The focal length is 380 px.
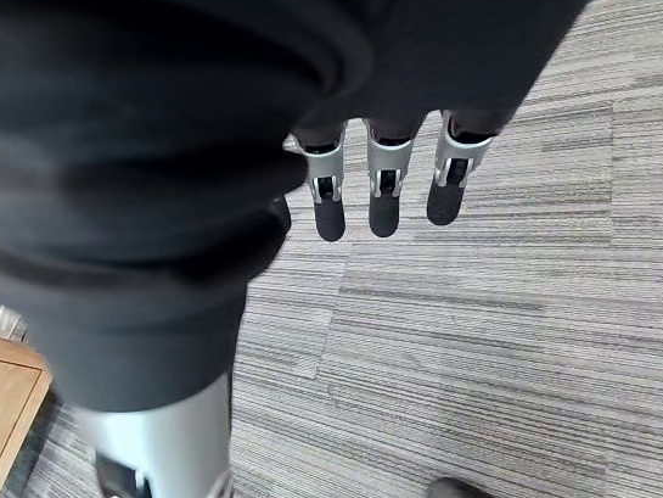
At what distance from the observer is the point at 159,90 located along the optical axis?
4.6 cm

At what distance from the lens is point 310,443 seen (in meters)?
0.596

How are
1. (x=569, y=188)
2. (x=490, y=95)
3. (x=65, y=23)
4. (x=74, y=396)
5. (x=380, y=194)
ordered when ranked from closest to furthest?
(x=65, y=23) < (x=74, y=396) < (x=490, y=95) < (x=380, y=194) < (x=569, y=188)

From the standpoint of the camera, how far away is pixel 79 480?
0.778m

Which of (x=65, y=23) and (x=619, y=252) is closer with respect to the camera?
(x=65, y=23)

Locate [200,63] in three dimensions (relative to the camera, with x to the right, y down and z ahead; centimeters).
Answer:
(-1.5, -2.1, 4.7)

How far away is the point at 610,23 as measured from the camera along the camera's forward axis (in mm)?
699

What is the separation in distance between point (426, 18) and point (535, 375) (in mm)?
549

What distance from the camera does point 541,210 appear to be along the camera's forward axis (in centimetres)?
60.8

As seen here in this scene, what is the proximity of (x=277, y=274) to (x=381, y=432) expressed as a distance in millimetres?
391

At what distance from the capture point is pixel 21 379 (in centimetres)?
85.7

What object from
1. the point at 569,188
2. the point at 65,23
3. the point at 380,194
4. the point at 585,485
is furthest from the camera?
the point at 569,188

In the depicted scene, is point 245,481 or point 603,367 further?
point 245,481

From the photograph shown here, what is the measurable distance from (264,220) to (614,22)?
0.883 meters

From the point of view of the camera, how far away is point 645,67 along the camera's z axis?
0.633 m

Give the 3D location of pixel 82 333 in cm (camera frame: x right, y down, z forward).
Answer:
(-3.6, 1.2, 5.4)

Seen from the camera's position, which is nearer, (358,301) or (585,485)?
(585,485)

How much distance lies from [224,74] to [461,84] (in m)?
0.051

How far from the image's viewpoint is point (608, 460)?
0.433 metres

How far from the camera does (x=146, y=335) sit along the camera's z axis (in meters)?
0.056

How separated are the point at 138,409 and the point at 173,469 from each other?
1.5cm

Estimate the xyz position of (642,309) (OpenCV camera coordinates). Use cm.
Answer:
(39.3, 7.8, 49.0)
